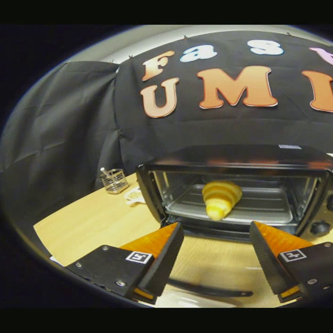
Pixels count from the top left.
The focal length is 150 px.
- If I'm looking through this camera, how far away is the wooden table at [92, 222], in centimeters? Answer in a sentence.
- From the viewpoint of this photo, the wooden table at [92, 222] is 41.8 centimeters away.
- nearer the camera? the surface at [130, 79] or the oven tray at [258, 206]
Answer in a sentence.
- Depth-wise, of the surface at [130, 79] and the oven tray at [258, 206], the nearer is the oven tray at [258, 206].
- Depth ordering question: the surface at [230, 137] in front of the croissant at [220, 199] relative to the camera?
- No.
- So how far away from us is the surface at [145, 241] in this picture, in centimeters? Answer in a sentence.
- The distance between the lens and the surface at [145, 241] is 11.2 centimeters.
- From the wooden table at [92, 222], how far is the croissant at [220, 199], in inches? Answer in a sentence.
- Taking depth into account, the wooden table at [92, 222] and the croissant at [220, 199] are 16.2 inches apart.
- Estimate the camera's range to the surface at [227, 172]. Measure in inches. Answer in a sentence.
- The camera sees the surface at [227, 172] at a depth of 7.5 inches.
